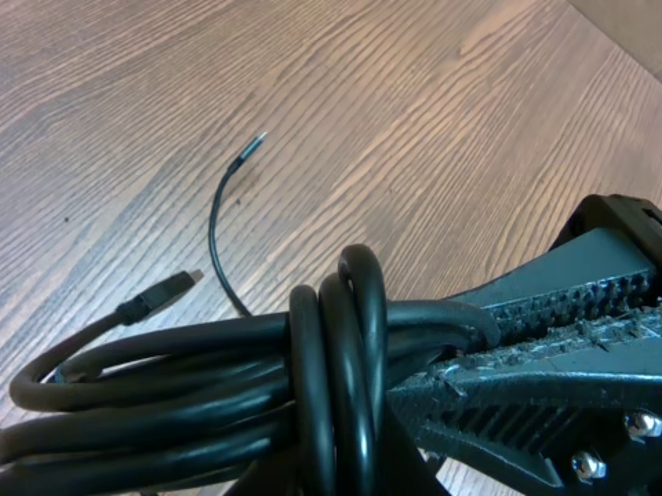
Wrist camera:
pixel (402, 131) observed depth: 475 millimeters
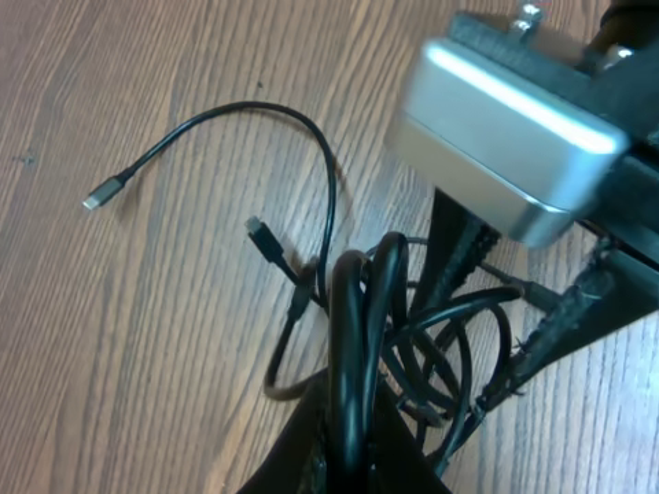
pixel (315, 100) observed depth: 335 millimeters
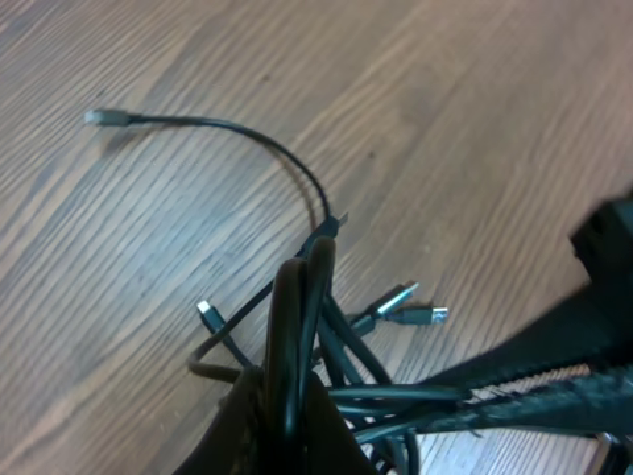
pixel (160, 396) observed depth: 288 millimeters
